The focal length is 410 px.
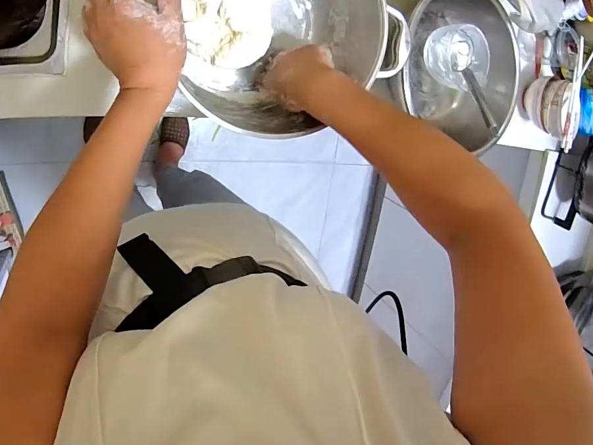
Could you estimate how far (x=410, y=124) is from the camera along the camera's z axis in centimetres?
33.5

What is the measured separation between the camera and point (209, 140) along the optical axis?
128.8cm

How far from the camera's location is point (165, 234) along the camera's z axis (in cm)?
38.0

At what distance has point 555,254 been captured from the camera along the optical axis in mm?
1024

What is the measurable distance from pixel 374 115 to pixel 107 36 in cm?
24.2

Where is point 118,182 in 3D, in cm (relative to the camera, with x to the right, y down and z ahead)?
(-14.0, -3.1, 29.7)

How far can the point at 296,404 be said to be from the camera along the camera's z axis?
0.707ft

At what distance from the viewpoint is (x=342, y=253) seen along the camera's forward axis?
1.709 meters

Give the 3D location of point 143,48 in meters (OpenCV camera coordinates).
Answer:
(-0.121, -0.142, 0.291)

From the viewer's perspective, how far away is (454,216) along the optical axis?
0.990 ft

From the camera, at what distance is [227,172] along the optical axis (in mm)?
1362

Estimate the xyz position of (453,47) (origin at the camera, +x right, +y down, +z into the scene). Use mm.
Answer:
(259, -271, 569)

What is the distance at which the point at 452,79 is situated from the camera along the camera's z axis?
1.954ft
